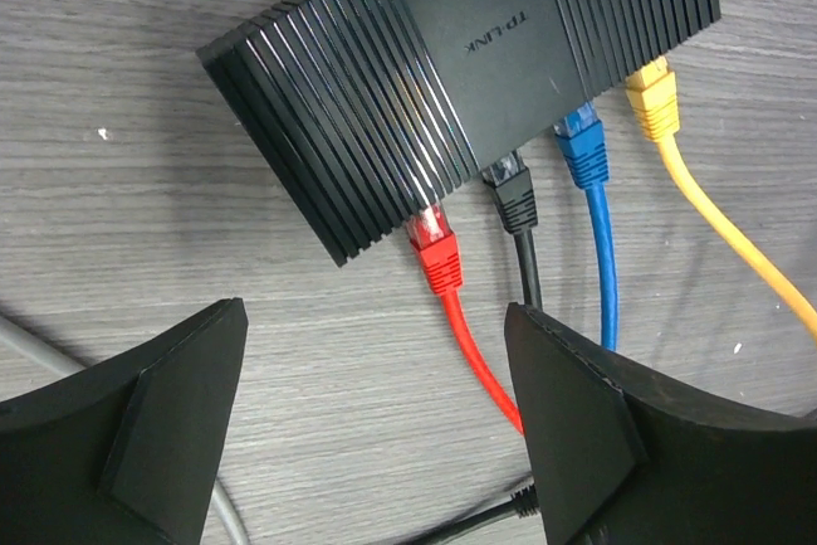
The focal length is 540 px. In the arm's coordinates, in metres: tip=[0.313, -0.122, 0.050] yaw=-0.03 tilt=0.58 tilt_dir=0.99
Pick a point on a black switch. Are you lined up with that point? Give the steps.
Black switch: pixel (466, 54)
Where the gripper would land: (335, 255)
Error right in the picture ≈ 0.031 m
Error up in the picture ≈ 0.065 m
Picture right, in the arm's axes = (cos(yaw), sin(yaw)) = (cos(-0.03), sin(-0.03)) = (1.000, -0.030)
Picture up, in the arm's axes = (-sin(yaw), cos(yaw)) = (0.030, 1.000)
Move = error right × picture right + error up × picture up = 0.031 × (1.000, -0.030) + 0.065 × (0.030, 1.000) = (0.033, 0.064) m
Target = tip + move = (0.313, -0.122) + (0.033, 0.064) = (0.346, -0.058) m
Distance to move = √(0.033² + 0.064²) = 0.072 m
Lined up (within 0.02 m)? 0.072 ≥ 0.02, so no
